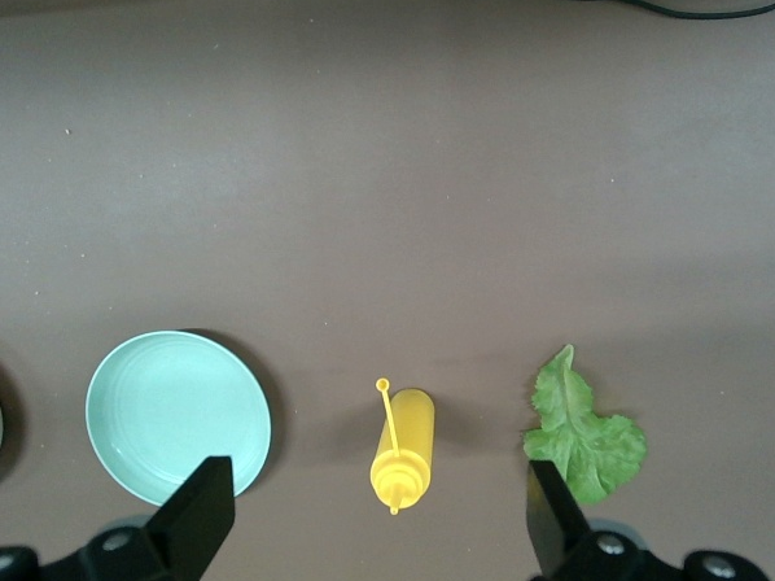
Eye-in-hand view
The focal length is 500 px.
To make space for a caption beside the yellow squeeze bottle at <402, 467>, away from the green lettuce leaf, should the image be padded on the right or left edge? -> left
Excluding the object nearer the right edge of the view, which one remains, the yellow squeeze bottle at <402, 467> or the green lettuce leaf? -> the yellow squeeze bottle
